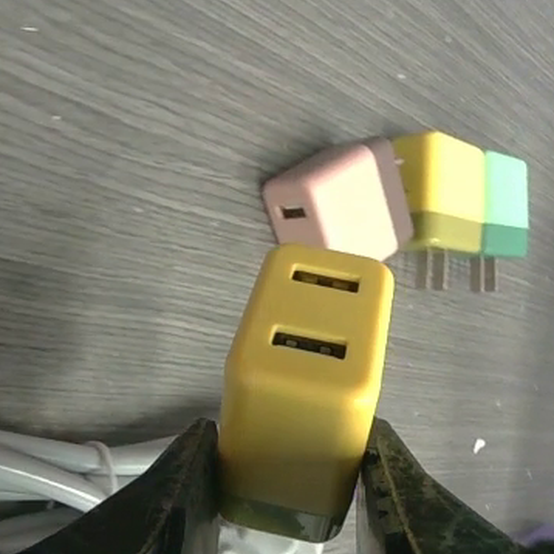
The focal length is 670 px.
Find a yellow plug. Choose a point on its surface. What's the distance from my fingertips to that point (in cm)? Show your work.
Where the fingertips would meet: pixel (281, 434), depth ~ 14.9 cm
Yellow plug: pixel (304, 369), depth ~ 10.7 cm
Forward = object depth - fingertip depth = 10.7 - 14.9 = -4.2 cm
Right of the fingertips ~ 0.4 cm
Down from the fingertips ~ -1.6 cm
Straight-line distance = sqrt(forward**2 + right**2 + down**2) = sqrt((-4.2)**2 + 0.4**2 + (-1.6)**2) = 4.5 cm
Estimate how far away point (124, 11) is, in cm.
18.7
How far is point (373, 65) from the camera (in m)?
0.26
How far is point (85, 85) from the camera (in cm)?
18.1
